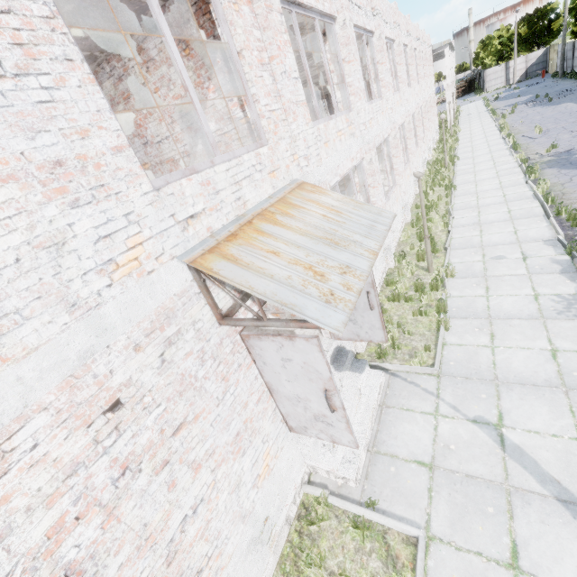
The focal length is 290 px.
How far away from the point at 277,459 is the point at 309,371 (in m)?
1.86

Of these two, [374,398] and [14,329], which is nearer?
[14,329]

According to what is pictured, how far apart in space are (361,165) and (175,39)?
19.9 ft

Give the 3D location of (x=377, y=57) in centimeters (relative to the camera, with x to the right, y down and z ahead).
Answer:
(344, -895, 1116)

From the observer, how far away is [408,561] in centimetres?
396

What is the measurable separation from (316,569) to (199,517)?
77.4 inches

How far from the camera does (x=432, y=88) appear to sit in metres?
28.1

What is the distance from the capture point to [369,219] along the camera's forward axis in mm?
4605

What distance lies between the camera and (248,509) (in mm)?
3941

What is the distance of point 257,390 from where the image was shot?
4.20 m

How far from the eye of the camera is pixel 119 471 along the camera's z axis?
101 inches

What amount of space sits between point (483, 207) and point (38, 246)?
15121 millimetres

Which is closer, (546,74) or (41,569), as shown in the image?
(41,569)

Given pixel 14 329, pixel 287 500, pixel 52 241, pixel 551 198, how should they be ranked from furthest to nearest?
pixel 551 198 → pixel 287 500 → pixel 52 241 → pixel 14 329

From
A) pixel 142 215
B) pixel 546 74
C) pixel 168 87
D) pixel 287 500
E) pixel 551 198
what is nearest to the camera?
pixel 142 215

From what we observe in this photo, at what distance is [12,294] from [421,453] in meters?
5.98

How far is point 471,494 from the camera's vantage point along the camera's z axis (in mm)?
4355

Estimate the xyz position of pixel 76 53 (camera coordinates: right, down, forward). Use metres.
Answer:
(-1.78, -1.97, 2.42)

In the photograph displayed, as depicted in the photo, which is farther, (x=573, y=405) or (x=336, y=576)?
(x=573, y=405)

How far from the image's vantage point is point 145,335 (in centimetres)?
282

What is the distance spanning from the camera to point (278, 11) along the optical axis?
187 inches

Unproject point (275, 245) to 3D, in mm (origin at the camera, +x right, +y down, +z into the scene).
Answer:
(-164, -539, 3629)

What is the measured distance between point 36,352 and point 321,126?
6474 millimetres
